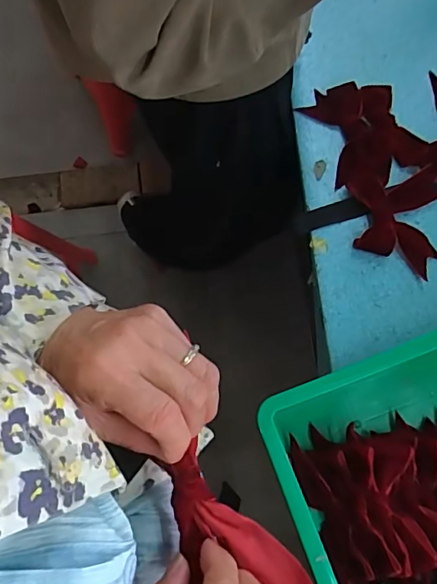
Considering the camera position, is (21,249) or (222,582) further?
(21,249)

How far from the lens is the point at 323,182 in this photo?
23.15 inches

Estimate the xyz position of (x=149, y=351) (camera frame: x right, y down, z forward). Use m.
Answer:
(-0.036, 0.030, 0.247)

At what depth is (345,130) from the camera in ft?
1.97

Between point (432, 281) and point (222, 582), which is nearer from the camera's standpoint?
point (222, 582)

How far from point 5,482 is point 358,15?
0.69 m

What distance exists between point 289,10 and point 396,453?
41.5 cm

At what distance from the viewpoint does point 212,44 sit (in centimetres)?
35.3

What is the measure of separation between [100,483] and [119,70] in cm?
27.2

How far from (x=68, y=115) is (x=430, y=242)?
1379mm

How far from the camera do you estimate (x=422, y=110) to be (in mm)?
607

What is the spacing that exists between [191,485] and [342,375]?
0.23m

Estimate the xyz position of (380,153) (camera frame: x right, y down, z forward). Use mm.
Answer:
(198, -169, 588)

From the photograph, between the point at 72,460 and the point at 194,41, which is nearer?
the point at 72,460

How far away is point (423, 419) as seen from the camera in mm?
513

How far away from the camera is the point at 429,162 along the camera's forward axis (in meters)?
0.58

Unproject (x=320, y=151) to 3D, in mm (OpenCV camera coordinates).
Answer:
(127, -175, 597)

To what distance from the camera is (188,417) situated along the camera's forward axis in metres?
0.25

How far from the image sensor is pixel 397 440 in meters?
0.48

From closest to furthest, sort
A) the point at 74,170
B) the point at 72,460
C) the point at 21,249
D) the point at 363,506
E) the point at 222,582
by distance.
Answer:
the point at 72,460 < the point at 222,582 < the point at 21,249 < the point at 363,506 < the point at 74,170

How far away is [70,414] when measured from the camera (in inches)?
8.55

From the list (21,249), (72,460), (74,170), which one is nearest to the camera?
(72,460)

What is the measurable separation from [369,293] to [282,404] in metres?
0.19
